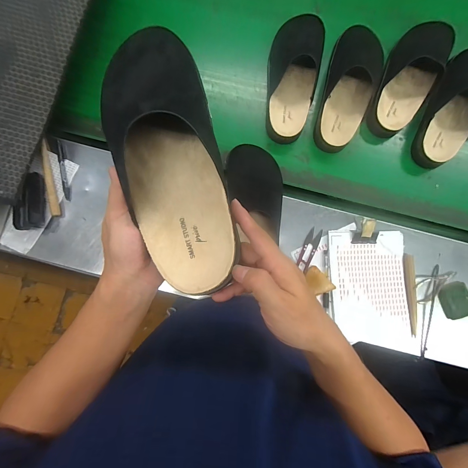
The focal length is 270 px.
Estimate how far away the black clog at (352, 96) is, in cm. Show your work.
Edge pixels: (365, 26), (334, 152)
Actual span ≈ 27.3 cm
Span in the image = √((365 - 334)² + (152 - 26)²) = 130 px
Depth = focal length · actual span / span in the image = 270 · 27.3 / 130 = 56.7 cm
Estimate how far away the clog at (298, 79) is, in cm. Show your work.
Edge pixels: (304, 13), (279, 143)
Actual span ≈ 27.3 cm
Span in the image = √((304 - 279)² + (143 - 13)²) = 132 px
Depth = focal length · actual span / span in the image = 270 · 27.3 / 132 = 55.8 cm
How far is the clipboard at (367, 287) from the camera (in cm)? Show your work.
Edge pixels: (353, 222), (368, 343)
Actual span ≈ 23.5 cm
Span in the image = √((368 - 353)² + (343 - 222)²) = 122 px
Depth = focal length · actual span / span in the image = 270 · 23.5 / 122 = 52.0 cm
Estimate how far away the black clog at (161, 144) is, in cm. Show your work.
Edge pixels: (135, 32), (202, 295)
Actual span ≈ 24.9 cm
Span in the image = √((202 - 135)² + (295 - 32)²) = 271 px
Depth = focal length · actual span / span in the image = 270 · 24.9 / 271 = 24.8 cm
